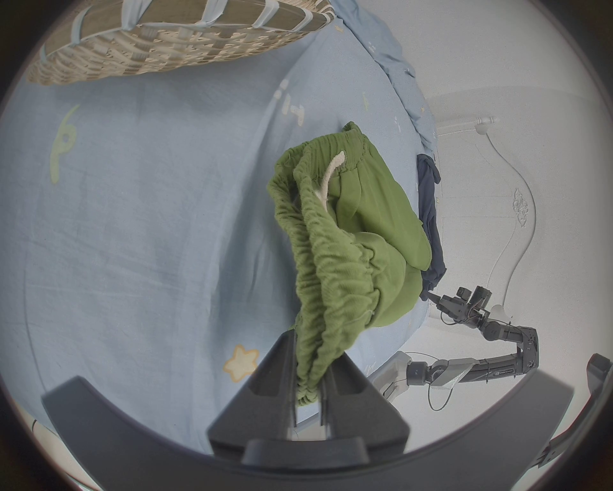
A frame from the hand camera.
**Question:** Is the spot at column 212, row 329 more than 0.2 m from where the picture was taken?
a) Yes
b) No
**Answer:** b

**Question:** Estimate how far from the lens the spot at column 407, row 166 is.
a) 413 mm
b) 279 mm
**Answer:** a

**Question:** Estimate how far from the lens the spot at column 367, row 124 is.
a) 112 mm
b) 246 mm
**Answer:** b

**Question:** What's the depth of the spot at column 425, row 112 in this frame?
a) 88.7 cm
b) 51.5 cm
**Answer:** b

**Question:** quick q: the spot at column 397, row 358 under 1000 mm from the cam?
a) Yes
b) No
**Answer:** a

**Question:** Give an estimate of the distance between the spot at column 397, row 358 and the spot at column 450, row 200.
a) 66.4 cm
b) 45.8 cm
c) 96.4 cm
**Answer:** c

